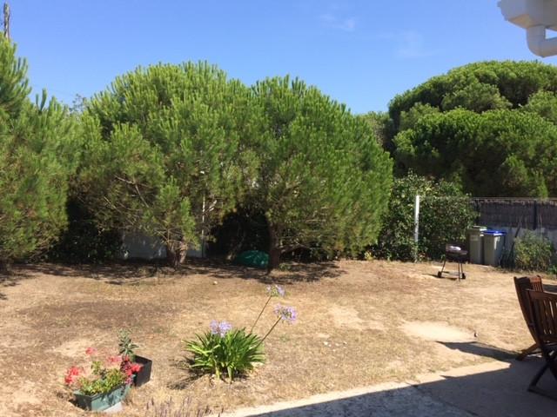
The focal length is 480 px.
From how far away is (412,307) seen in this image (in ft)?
25.0

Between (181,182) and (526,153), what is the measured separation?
12428mm

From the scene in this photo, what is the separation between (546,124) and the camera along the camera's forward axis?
16.9 metres

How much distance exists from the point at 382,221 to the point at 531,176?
7059 mm

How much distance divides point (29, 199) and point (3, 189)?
347 mm

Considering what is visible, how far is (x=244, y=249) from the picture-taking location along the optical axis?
11.7 metres

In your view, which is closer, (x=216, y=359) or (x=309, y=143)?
(x=216, y=359)

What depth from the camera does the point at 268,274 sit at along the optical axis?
378 inches

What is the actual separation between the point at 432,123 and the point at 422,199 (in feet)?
24.6

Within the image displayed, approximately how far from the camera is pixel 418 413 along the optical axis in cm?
383

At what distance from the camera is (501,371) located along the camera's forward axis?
4.86 m

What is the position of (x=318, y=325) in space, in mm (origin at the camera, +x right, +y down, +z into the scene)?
(535, 1546, 6309)

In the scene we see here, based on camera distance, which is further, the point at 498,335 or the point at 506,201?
the point at 506,201

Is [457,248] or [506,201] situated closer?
[457,248]

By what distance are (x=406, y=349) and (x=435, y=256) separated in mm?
7854

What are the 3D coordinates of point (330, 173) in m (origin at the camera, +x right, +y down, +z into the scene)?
(0.89, -0.60, 8.20)

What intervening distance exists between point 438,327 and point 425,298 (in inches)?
71.2

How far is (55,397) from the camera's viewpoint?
12.9ft

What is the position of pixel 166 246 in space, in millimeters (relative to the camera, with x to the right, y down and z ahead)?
(-2290, 775, 9781)

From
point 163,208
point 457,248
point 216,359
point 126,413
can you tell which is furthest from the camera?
point 457,248

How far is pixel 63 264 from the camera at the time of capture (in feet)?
33.1

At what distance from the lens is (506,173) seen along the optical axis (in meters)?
15.7

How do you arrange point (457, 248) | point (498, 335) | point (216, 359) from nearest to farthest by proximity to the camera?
point (216, 359) → point (498, 335) → point (457, 248)
